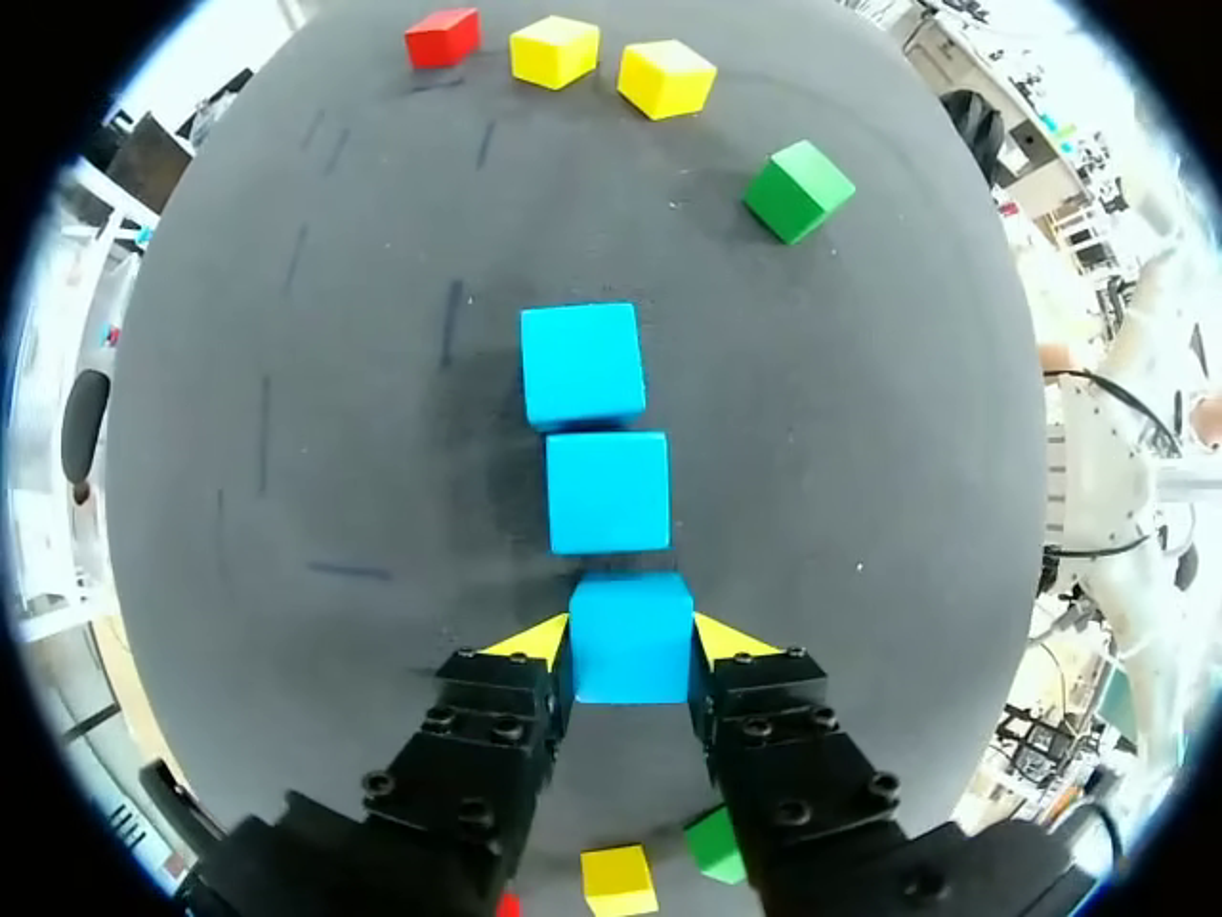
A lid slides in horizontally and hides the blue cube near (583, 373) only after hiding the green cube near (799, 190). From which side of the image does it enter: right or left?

right

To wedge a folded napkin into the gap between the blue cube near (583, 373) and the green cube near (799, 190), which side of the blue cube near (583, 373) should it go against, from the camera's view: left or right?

right

